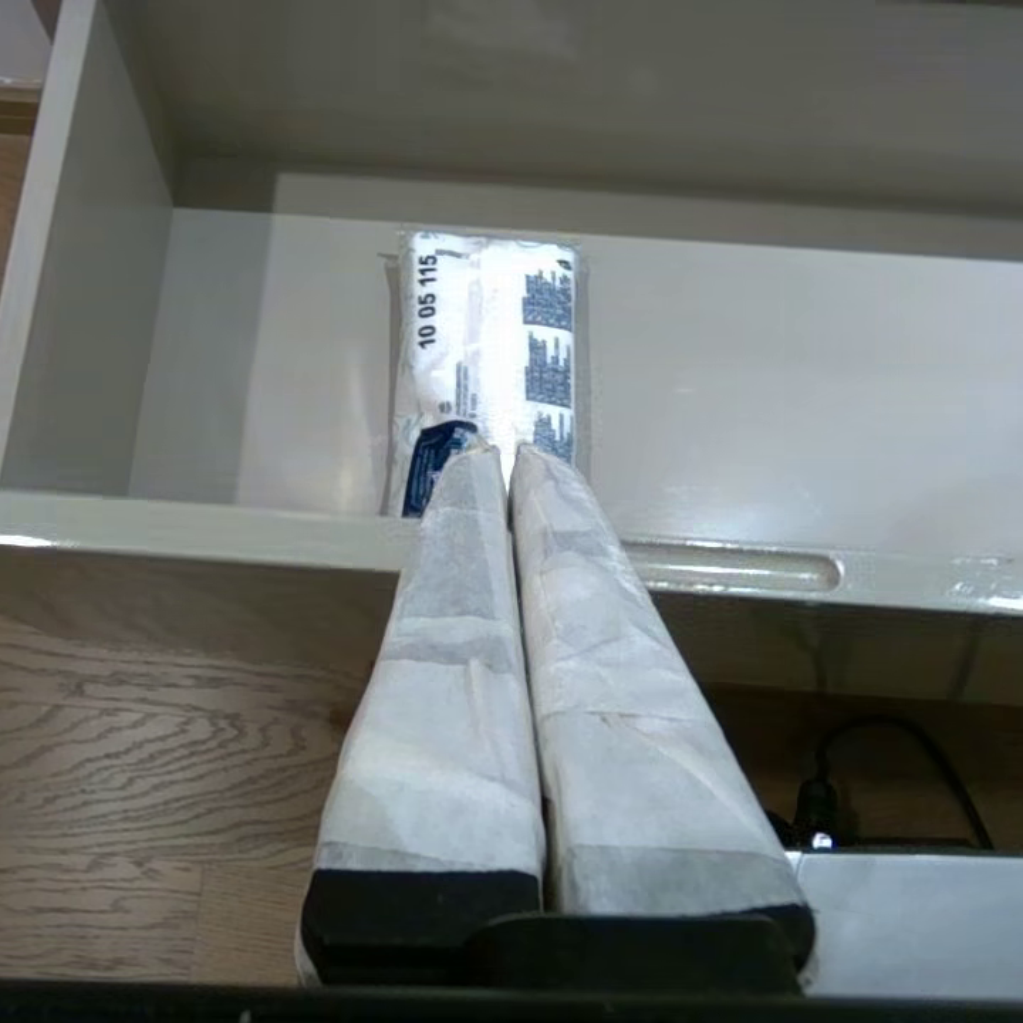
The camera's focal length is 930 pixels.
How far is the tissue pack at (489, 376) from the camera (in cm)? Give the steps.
Actual size ≈ 10.1 cm
Edge pixels: (396, 372), (577, 381)
Apparent size = √((577 − 396)² + (381 − 372)²) = 181 px
Depth = focal length × actual size / apparent size = 930 × 10.1 / 181 = 51.9 cm
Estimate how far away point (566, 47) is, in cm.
47.5
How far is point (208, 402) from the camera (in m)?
0.540
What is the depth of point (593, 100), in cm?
51.2
